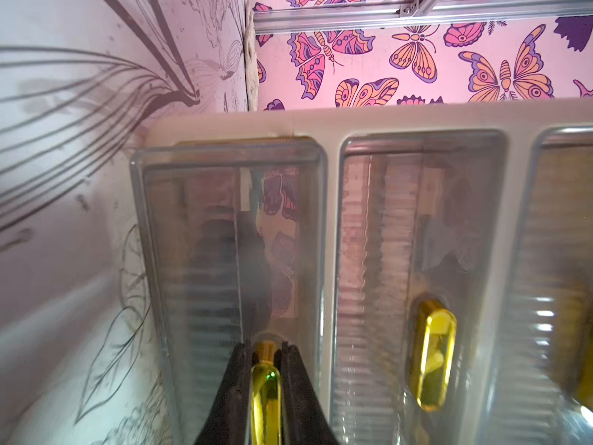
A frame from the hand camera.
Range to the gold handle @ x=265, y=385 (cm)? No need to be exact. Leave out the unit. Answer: 9
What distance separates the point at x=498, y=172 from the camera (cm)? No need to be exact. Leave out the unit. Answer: 11
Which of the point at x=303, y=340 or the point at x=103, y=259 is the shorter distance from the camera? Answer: point at x=103, y=259
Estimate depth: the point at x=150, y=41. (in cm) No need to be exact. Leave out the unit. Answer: 11
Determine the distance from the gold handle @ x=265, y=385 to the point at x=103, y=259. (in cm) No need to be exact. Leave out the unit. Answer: 7
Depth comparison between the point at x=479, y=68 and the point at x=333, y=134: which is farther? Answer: point at x=479, y=68
